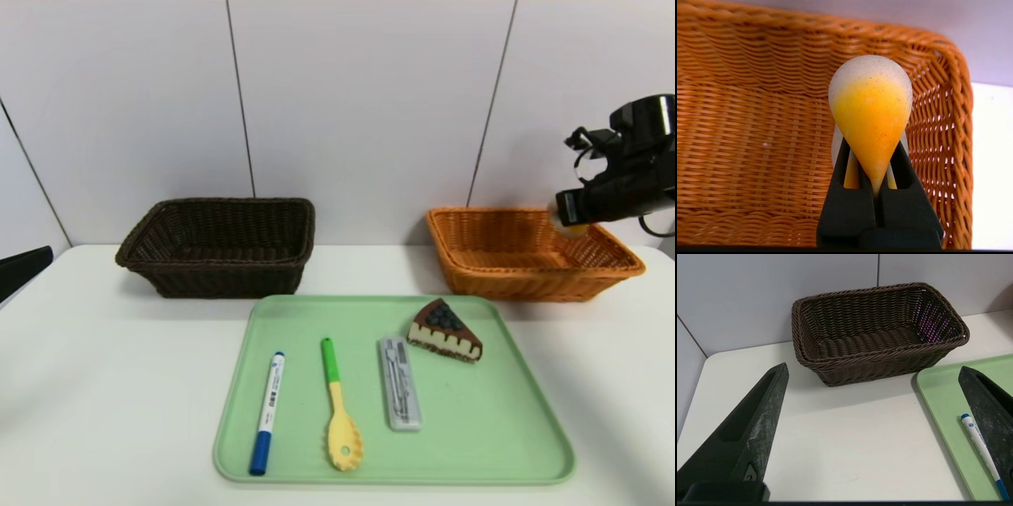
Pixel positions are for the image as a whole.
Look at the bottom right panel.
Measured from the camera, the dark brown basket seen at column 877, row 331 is 21.2 in away.
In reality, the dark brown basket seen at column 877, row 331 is 7.6 in wide.
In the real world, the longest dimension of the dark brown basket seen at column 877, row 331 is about 11.8 in.
